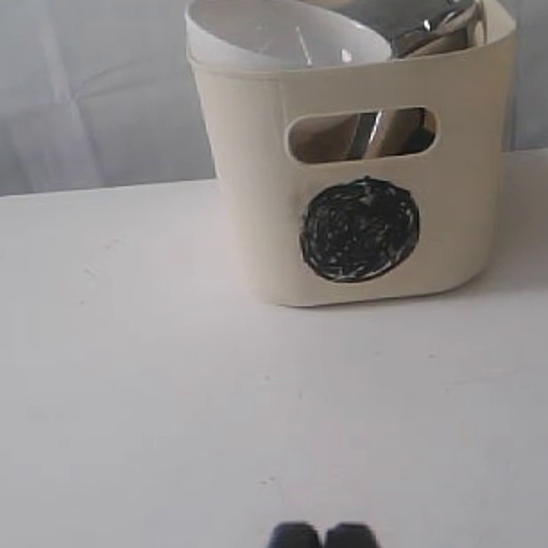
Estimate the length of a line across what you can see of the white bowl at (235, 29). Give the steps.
Physical size ≈ 11.4 cm
Edge pixels: (188, 31), (375, 31)
Size in the image = 375 − 188 = 187 px
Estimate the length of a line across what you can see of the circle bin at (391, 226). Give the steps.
Physical size ≈ 17.6 cm
Edge pixels: (212, 150), (504, 119)
Size in the image = √((504 − 212)² + (150 − 119)²) = 294 px
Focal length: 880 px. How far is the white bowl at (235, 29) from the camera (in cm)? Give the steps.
Distance from the camera = focal length × physical size ÷ size in the image = 880 × 11.4 ÷ 187 = 53.6 cm
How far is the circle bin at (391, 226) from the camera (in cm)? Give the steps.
Distance from the camera = focal length × physical size ÷ size in the image = 880 × 17.6 ÷ 294 = 52.7 cm
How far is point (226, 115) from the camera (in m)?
0.514
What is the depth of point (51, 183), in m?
0.862
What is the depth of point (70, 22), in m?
0.793
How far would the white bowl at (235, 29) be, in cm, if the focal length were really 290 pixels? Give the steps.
Distance from the camera = focal length × physical size ÷ size in the image = 290 × 11.4 ÷ 187 = 17.7 cm
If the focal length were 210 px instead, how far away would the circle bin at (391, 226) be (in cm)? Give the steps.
Distance from the camera = focal length × physical size ÷ size in the image = 210 × 17.6 ÷ 294 = 12.6 cm
